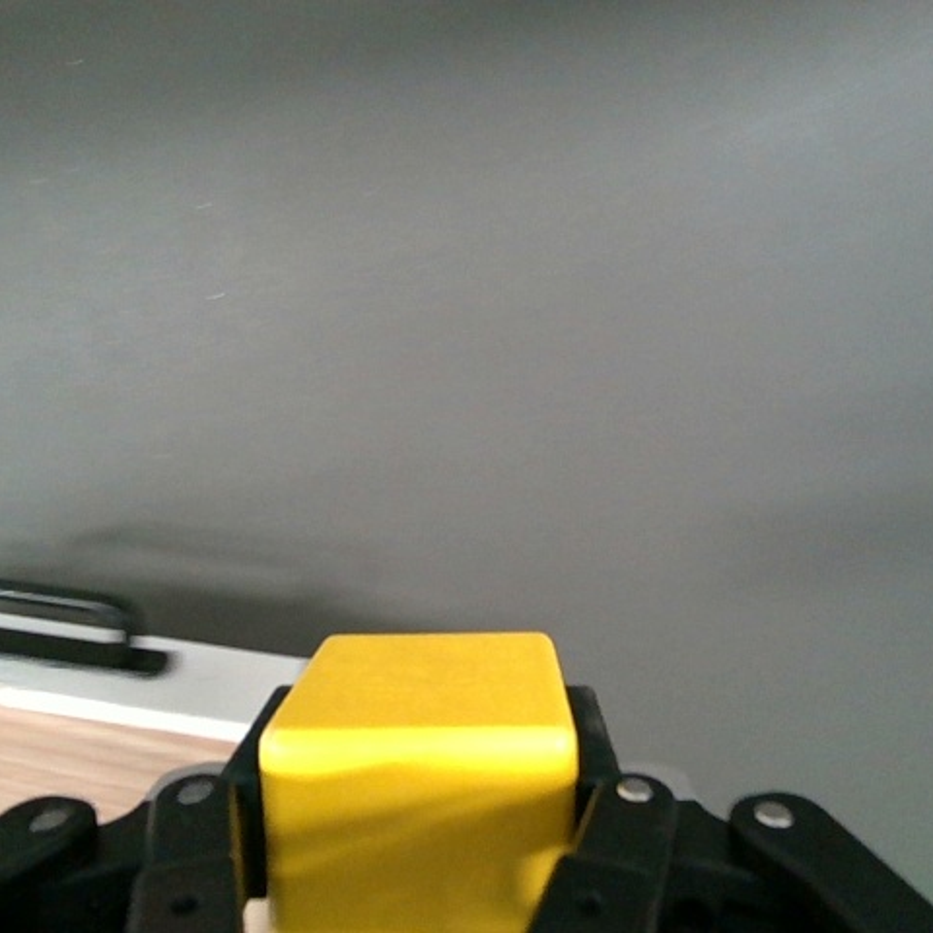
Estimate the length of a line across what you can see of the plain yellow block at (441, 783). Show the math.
Physical span ≈ 4.9 cm
Opposite edges: (261, 783), (574, 783)
Span in the image = 574 - 261 = 313 px
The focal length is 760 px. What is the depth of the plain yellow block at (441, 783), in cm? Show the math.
Depth = focal length * physical span / span in the image = 760 * 4.9 / 313 = 11.9 cm
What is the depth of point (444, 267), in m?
0.474
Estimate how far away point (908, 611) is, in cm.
51.0
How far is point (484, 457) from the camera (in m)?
0.497
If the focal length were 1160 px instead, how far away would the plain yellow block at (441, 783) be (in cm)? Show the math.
Depth = focal length * physical span / span in the image = 1160 * 4.9 / 313 = 18.2 cm
